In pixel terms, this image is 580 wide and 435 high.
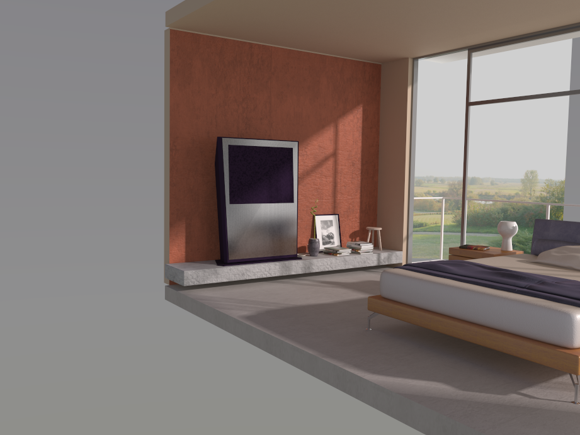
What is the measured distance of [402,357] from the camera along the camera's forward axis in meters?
4.37

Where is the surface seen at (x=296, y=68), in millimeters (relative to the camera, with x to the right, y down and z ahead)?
(97, -2087, 7820)

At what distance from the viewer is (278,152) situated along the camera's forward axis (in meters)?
7.28

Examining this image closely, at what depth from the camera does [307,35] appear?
276 inches

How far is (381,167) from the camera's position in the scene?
28.8ft

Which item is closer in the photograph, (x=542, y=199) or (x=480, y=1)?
(x=480, y=1)

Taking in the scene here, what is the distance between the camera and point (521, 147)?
963 inches

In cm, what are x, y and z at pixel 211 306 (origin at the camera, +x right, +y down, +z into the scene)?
(-82, 94, 591)

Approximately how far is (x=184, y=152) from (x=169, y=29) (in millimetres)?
1485

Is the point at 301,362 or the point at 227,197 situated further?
the point at 227,197

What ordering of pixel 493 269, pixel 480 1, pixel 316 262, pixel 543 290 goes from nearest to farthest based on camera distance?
pixel 543 290, pixel 493 269, pixel 480 1, pixel 316 262

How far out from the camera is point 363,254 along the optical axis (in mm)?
8038

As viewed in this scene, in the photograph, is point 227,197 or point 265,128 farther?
point 265,128

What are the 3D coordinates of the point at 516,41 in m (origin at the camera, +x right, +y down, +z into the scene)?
(2.81, -2.19, 6.93)

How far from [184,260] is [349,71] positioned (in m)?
3.76

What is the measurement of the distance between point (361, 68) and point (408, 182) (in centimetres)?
188

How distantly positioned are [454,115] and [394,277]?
69.8 ft

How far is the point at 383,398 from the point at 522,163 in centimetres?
2313

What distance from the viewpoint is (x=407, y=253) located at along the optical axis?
27.9ft

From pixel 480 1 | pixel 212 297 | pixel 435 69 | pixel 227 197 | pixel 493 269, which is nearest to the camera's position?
pixel 493 269

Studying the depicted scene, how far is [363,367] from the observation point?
4.13m

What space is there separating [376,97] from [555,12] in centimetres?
321

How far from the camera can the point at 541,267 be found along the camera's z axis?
209 inches
